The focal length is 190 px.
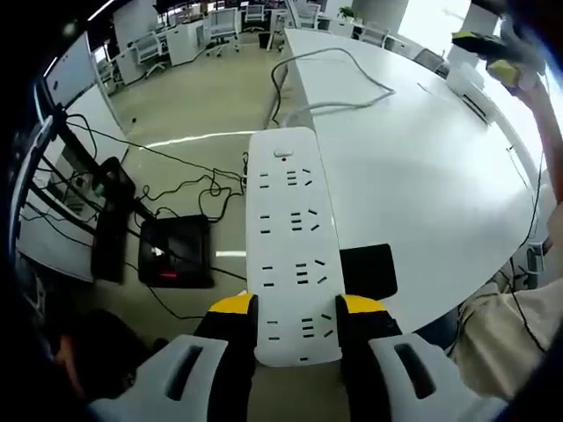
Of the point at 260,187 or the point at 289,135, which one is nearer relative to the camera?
the point at 260,187

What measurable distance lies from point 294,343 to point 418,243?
0.161 metres

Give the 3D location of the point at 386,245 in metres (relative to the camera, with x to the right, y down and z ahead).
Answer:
(0.088, 0.033, 0.158)

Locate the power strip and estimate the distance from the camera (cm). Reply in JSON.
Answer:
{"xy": [295, 242], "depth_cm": 14.0}

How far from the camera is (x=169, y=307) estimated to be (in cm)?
70.5

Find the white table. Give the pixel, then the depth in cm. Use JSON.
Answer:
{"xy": [422, 167], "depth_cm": 22.3}

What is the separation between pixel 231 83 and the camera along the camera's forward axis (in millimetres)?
1562

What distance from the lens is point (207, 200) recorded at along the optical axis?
97.0 centimetres

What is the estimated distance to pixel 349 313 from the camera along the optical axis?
8.2 cm

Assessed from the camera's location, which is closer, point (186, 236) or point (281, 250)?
point (281, 250)

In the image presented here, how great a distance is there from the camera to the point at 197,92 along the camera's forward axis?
1464 mm

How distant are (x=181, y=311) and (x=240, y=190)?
74.9cm

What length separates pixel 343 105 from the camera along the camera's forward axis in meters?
0.241

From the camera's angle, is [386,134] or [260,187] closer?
[260,187]

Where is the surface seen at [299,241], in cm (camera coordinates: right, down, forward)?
(0.4, 2.4, 14.1)

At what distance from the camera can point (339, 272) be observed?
5.15 inches

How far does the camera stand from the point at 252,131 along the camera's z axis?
1.232 meters

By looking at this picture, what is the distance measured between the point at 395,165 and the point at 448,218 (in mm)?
109

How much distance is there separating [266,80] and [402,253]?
210.9cm
